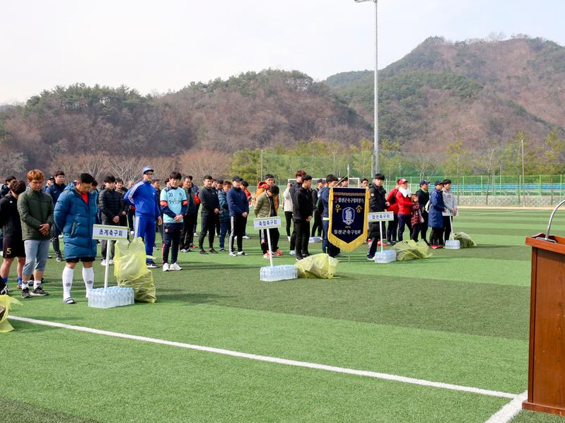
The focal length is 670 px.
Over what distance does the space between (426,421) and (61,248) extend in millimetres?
13980

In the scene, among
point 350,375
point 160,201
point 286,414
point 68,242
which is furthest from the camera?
point 160,201

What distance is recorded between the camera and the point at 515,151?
202 ft

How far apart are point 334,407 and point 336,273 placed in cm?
750

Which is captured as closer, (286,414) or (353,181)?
(286,414)

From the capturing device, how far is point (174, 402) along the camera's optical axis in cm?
492

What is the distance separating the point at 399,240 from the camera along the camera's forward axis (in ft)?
60.0

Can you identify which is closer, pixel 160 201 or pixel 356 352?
pixel 356 352

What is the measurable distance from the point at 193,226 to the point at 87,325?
30.5 feet

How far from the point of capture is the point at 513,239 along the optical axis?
20.2 m

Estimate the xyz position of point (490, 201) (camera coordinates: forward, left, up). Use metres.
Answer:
(48.11, -14.89, 0.70)

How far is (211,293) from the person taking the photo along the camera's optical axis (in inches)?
395

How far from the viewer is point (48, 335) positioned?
709 cm

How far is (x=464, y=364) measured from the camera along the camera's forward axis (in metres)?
5.95

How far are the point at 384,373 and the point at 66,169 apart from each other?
258 ft

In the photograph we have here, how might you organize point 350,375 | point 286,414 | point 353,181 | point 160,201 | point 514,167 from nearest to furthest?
1. point 286,414
2. point 350,375
3. point 160,201
4. point 353,181
5. point 514,167

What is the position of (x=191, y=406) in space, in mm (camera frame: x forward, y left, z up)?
(4817, 665, -1422)

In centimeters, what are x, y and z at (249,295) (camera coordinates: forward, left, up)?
(980, 49, -124)

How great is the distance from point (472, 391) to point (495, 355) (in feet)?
4.01

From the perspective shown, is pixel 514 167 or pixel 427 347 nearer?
pixel 427 347

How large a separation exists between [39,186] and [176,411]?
547 centimetres

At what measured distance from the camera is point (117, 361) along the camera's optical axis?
607 centimetres

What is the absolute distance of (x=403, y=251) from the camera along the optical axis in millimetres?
14525
